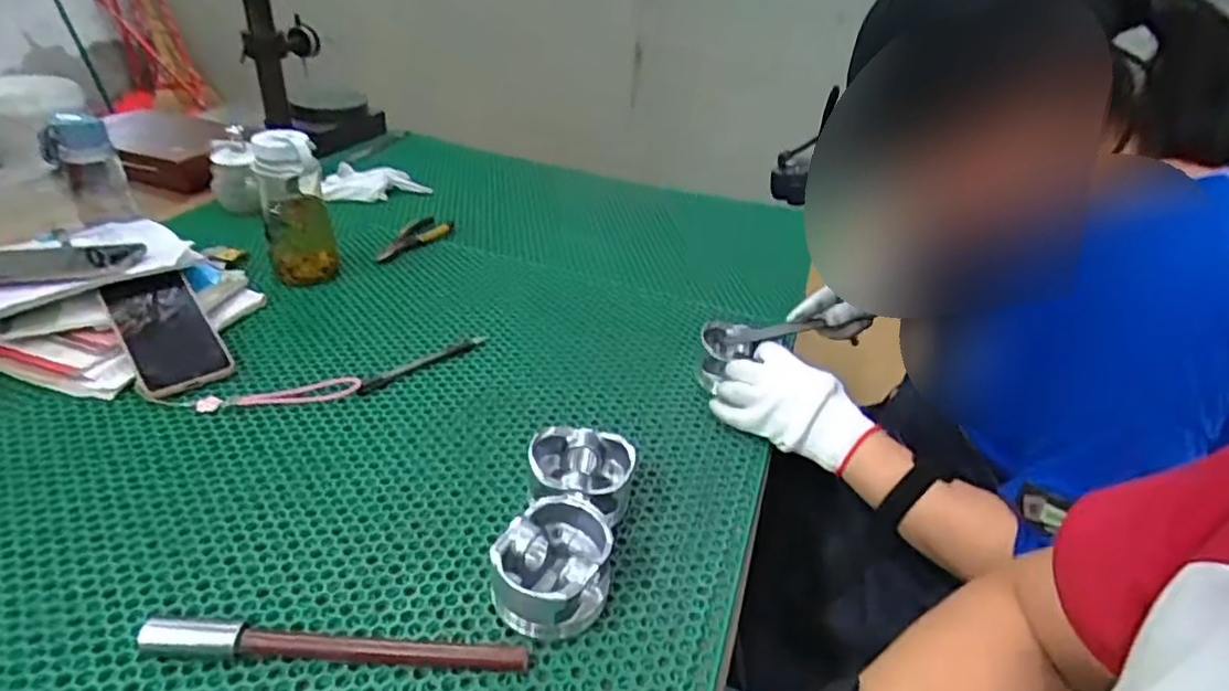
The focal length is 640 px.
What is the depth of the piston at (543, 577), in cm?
46.2
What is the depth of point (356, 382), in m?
0.652
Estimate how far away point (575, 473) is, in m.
0.504
